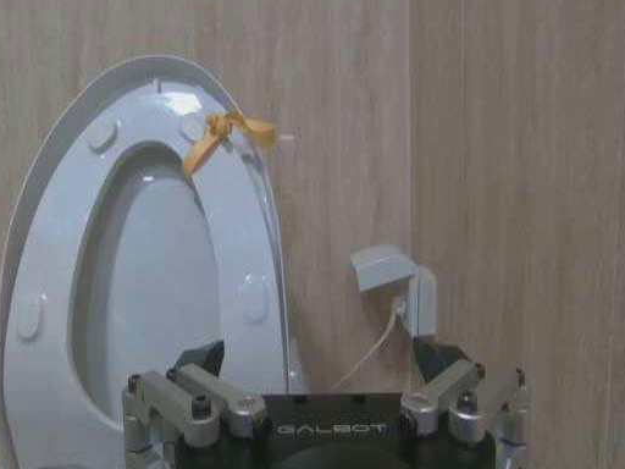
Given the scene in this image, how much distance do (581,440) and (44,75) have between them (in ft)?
3.349

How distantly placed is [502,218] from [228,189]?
0.380 m

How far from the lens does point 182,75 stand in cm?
60.6

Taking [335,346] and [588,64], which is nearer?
[588,64]

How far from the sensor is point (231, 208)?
1.811 ft

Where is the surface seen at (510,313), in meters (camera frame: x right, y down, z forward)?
(0.265, 0.079, 0.533)

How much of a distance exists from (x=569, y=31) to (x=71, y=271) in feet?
2.115

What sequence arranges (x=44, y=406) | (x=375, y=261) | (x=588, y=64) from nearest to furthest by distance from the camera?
(x=588, y=64), (x=44, y=406), (x=375, y=261)

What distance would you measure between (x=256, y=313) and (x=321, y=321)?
0.418m

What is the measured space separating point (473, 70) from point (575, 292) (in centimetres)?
31.0

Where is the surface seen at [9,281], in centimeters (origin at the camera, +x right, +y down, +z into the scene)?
(-41.4, 4.8, 52.6)

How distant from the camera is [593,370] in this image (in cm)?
39.4

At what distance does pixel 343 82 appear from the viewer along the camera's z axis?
88.2 centimetres

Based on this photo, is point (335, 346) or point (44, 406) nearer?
point (44, 406)

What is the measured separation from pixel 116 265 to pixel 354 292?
1.719 feet

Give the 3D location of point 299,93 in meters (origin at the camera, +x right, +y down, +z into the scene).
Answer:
(-0.029, -0.235, 0.876)

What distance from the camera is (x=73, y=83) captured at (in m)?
0.821

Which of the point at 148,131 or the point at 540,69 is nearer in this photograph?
the point at 540,69

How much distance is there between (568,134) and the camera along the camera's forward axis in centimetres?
42.1

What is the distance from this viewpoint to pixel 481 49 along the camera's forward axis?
0.589 metres

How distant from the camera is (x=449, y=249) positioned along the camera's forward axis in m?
0.716

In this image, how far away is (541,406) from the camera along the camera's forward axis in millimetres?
473

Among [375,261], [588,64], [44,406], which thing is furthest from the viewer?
[375,261]
